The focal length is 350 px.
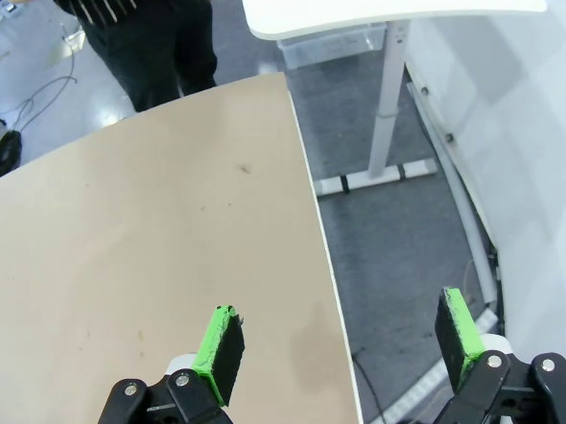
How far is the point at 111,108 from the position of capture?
186.3 centimetres

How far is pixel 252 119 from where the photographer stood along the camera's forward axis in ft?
1.505

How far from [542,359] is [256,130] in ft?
1.371

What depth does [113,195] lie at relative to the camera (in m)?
0.438

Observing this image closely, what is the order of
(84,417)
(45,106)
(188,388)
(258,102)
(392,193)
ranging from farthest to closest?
1. (45,106)
2. (392,193)
3. (258,102)
4. (84,417)
5. (188,388)

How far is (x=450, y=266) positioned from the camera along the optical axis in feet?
4.500

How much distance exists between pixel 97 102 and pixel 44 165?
5.694ft

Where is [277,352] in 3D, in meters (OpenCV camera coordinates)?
(-0.005, 0.142, 0.334)

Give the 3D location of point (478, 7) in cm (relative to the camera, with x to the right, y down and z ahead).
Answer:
(35.7, -37.7, 48.9)

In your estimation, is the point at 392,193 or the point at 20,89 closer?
the point at 392,193

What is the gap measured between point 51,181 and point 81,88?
6.602 feet

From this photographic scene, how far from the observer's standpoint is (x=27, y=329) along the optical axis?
0.373m

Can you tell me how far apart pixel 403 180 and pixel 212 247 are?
1341mm

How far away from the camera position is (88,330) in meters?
0.365

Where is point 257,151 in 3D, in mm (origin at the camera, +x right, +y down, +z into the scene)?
(-32, -77, 437)

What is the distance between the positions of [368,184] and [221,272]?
1.270 m

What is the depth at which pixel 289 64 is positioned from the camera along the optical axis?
71.74 inches

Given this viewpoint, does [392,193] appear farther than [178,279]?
Yes

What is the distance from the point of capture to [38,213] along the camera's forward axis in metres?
0.448

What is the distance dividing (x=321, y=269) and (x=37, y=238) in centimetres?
41.0

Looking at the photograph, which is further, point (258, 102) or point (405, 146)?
point (405, 146)

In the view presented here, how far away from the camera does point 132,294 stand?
378mm

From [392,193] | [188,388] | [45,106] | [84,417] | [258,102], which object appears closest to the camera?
[188,388]
